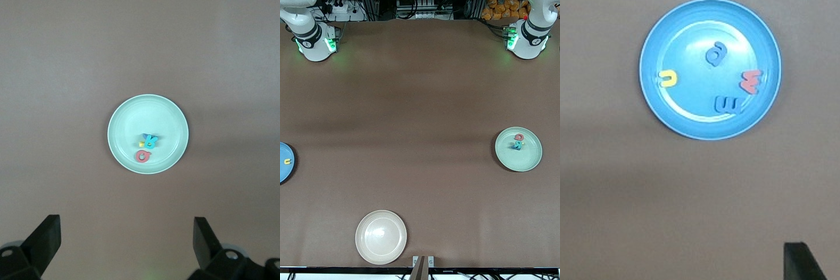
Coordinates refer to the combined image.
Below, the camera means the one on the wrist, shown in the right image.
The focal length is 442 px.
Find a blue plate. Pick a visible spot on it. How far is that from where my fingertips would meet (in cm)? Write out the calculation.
Where the fingertips would meet: at (655, 249), depth ≈ 16.4 cm
Blue plate: at (693, 32), depth ≈ 62.6 cm
Forward = object depth - fingertip depth = 62.6 - 16.4 = 46.2 cm
Right of the fingertips ≈ 2.4 cm
Down from the fingertips ≈ -14.1 cm
Distance = √(forward² + right² + down²) = √(46.2² + 2.4² + (-14.1)²) = 48.4 cm
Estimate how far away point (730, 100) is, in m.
0.633
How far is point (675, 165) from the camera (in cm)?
64.6
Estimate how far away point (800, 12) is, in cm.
63.2
